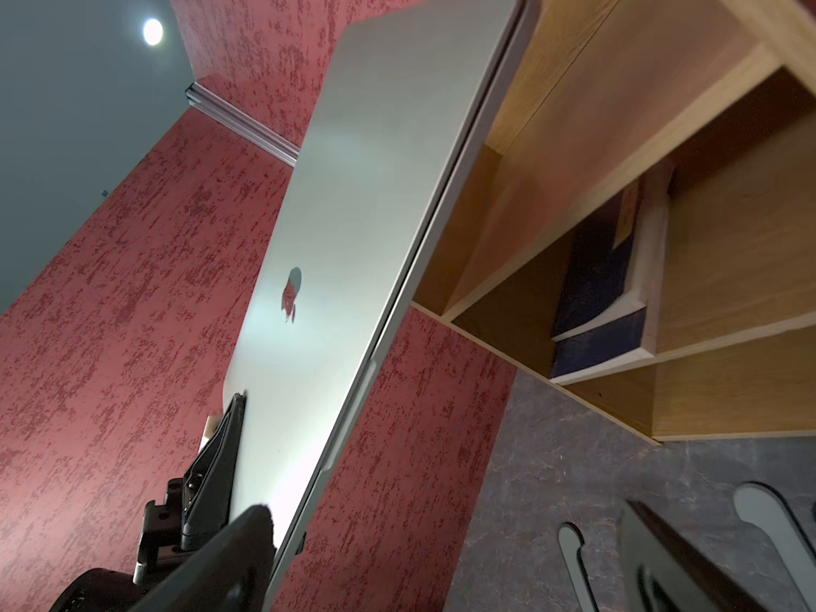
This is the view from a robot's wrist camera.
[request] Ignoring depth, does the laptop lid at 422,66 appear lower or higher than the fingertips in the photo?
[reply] The laptop lid at 422,66 is higher in the photo.
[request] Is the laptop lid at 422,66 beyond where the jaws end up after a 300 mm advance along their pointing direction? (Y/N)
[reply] N.
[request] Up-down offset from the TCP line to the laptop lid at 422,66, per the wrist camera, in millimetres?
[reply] 109 mm up in the wrist view.
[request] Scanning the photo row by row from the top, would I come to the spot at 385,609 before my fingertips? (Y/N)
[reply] N.
